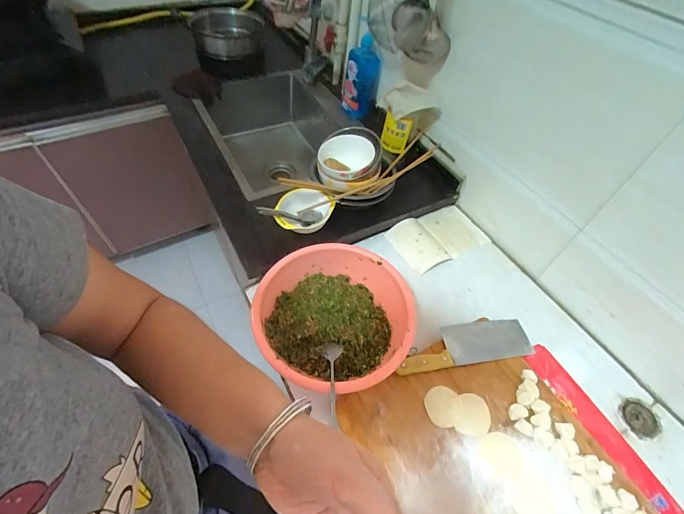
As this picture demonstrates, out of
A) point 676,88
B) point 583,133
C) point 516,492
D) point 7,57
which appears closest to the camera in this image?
point 516,492

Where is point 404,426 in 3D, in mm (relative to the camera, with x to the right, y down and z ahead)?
(105, 283, 571)

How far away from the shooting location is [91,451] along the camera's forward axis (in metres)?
0.21

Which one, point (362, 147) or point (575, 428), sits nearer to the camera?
point (575, 428)

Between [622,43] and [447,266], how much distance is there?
539 millimetres

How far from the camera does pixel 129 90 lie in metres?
1.23

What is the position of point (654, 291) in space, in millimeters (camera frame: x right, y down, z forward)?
(568, 63, 621)

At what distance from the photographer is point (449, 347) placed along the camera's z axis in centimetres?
64.2

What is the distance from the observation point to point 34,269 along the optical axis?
21.7 cm

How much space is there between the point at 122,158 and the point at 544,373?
156.2 cm

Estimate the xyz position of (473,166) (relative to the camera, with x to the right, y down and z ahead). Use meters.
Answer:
(0.339, -0.233, 0.877)

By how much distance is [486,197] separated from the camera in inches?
33.94

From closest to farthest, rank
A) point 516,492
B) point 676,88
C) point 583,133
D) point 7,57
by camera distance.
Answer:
point 516,492, point 676,88, point 583,133, point 7,57

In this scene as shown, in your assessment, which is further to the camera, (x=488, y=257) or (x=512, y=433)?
(x=488, y=257)

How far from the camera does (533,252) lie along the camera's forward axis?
30.19 inches

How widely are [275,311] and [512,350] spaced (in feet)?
1.53

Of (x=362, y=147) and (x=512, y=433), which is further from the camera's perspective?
(x=362, y=147)

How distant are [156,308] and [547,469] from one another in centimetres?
61.5

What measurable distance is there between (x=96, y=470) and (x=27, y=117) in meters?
1.42

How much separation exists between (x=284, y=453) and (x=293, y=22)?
132.8 centimetres

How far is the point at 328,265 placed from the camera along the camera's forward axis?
0.74 meters

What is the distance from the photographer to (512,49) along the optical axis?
2.243ft

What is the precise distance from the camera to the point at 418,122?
0.84 m
